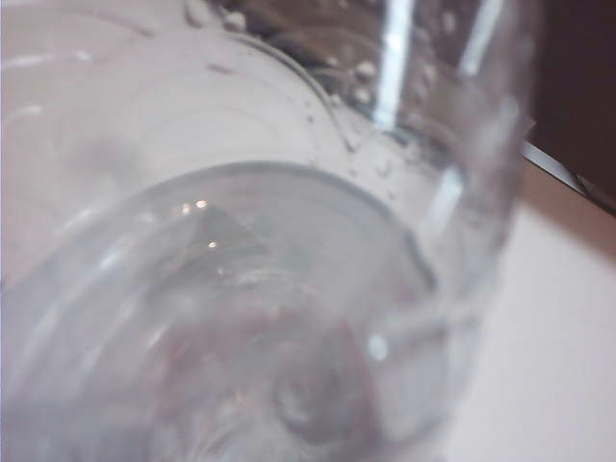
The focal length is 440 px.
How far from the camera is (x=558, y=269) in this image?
14.84 inches

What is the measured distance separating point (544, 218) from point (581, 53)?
161mm

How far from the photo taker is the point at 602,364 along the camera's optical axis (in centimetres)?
31.5

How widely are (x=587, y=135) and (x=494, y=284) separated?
0.777 feet

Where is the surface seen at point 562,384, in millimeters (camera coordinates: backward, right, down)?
(-288, 163, 101)

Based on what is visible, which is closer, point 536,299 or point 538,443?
point 538,443

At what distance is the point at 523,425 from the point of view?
255 mm

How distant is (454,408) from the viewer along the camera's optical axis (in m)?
0.248

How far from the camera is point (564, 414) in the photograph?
27.1 centimetres

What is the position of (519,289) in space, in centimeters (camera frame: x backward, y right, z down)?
(-33.9, 15.9, 4.6)

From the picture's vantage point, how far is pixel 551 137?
47.5cm

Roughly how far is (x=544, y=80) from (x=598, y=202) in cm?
15.7

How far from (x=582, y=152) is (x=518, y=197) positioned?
10.3cm

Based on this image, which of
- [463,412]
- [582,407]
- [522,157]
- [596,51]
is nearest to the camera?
[463,412]

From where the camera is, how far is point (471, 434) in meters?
0.240

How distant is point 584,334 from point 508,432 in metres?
0.130

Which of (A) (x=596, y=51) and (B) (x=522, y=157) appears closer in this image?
(A) (x=596, y=51)

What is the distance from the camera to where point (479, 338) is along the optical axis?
29.1 cm

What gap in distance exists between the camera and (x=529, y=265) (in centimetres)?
36.7

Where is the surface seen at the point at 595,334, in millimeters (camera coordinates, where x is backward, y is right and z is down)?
(-335, 215, 80)

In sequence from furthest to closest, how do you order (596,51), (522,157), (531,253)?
(522,157)
(596,51)
(531,253)

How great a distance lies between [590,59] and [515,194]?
0.143 metres
